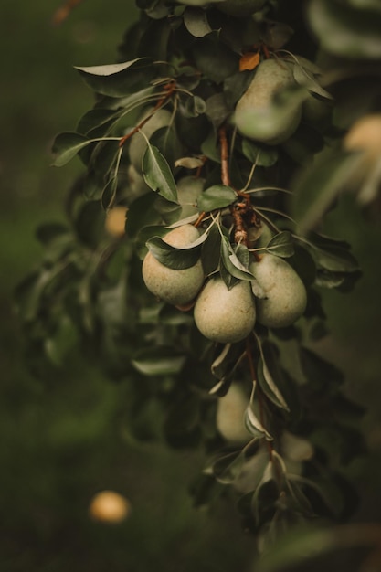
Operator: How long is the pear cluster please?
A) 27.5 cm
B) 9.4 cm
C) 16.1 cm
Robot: C
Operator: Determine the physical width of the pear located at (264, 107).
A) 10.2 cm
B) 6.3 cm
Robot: B
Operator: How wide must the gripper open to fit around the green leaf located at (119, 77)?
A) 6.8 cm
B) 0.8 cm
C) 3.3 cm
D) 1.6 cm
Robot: C
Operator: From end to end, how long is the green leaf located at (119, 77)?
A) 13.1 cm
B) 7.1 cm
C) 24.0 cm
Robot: B
